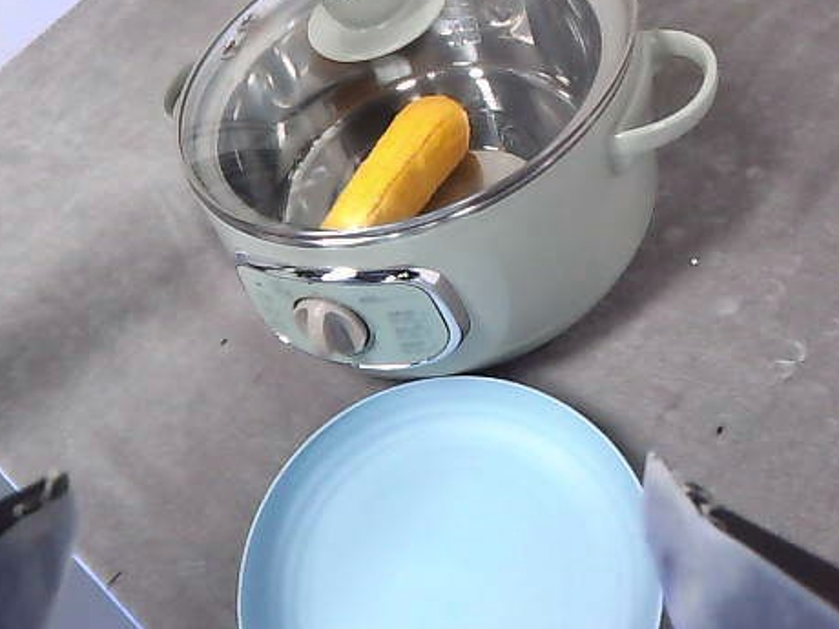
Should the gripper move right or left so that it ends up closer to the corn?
right
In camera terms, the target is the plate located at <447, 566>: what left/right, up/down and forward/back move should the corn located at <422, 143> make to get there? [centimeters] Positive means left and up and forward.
[-0.8, -21.8, -5.7]
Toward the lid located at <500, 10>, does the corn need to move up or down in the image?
up
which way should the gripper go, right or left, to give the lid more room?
left
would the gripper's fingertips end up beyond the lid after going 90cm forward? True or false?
true
